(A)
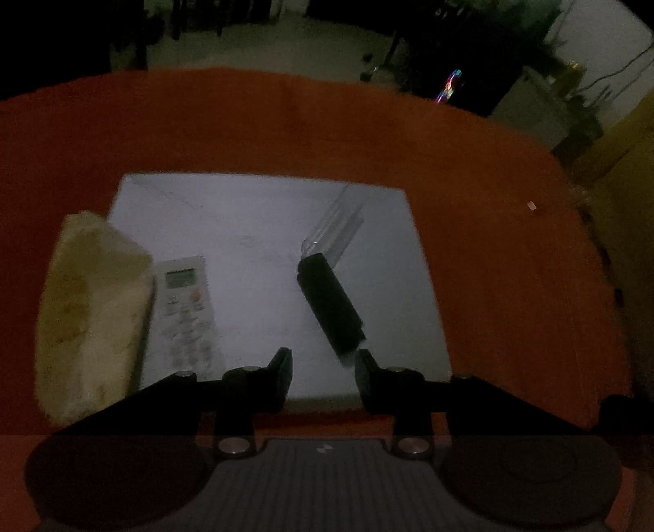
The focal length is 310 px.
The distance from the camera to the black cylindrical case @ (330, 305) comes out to 26 cm.
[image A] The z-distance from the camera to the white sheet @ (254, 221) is 30 cm.
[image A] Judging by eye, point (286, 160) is 39 cm from the camera.
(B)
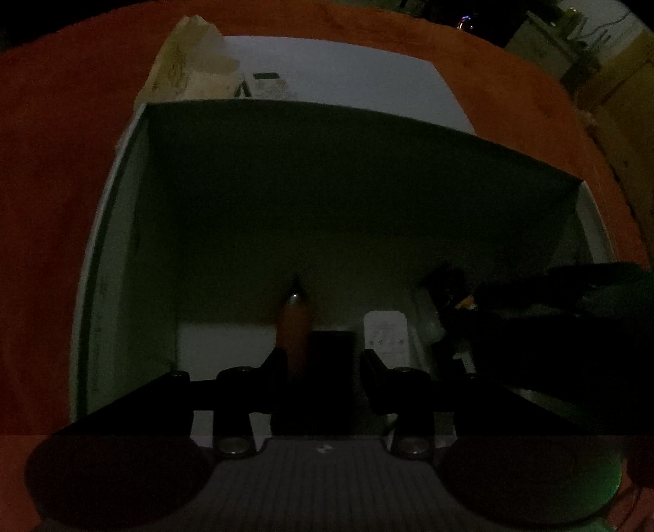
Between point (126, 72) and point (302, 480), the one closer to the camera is point (302, 480).
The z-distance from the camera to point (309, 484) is 5 cm.
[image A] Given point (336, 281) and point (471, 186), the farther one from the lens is point (471, 186).
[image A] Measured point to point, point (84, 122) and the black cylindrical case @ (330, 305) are 52 cm apart.
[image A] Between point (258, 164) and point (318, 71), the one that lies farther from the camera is point (318, 71).
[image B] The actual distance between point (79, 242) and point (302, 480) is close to 35 cm.
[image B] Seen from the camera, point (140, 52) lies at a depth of 38 cm.
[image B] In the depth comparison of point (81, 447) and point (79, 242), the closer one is point (81, 447).
